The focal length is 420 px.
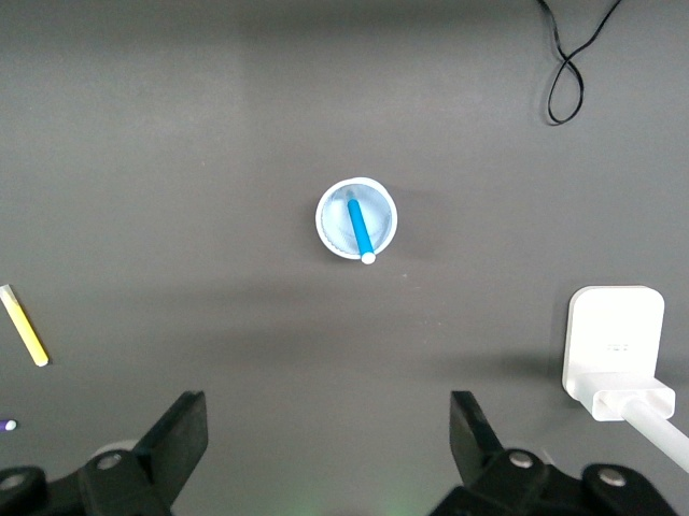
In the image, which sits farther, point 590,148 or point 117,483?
point 590,148

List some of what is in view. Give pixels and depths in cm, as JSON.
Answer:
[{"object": "marker", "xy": [361, 230], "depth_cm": 46.9}]

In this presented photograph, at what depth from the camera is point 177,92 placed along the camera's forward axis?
53.8 centimetres

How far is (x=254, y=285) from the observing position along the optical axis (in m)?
0.591

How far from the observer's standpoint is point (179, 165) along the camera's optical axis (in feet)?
1.833

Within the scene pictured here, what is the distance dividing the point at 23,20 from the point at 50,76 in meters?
0.069

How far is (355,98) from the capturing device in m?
0.526

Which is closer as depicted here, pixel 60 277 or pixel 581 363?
pixel 581 363

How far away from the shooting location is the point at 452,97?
51.9 centimetres

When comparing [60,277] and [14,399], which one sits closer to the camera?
[60,277]

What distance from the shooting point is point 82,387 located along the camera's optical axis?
64.7 cm

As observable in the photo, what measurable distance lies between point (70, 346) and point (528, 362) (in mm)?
683

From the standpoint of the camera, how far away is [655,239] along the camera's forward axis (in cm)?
54.2

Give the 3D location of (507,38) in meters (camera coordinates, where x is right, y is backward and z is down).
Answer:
(0.193, -0.499, -0.268)

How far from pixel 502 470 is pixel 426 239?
0.473 metres

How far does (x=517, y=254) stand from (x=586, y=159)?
14.6cm

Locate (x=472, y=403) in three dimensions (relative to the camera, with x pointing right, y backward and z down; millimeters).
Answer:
(41, -136, 47)

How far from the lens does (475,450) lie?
116 millimetres
